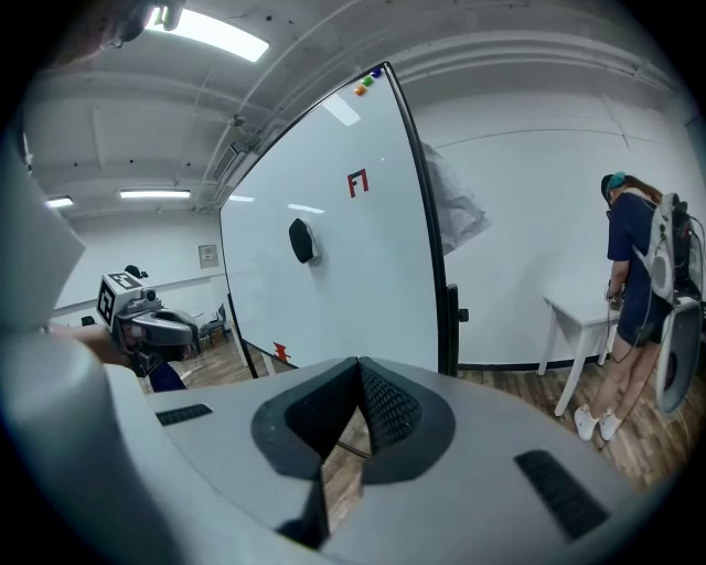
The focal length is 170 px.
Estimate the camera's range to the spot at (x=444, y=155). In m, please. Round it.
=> 1.04 metres
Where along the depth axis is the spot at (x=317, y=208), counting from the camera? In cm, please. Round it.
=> 42 centimetres
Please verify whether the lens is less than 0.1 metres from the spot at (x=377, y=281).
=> no
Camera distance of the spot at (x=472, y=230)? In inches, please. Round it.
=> 11 inches
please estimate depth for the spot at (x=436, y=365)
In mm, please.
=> 314 millimetres
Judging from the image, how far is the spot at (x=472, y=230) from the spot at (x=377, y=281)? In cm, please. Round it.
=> 22 centimetres
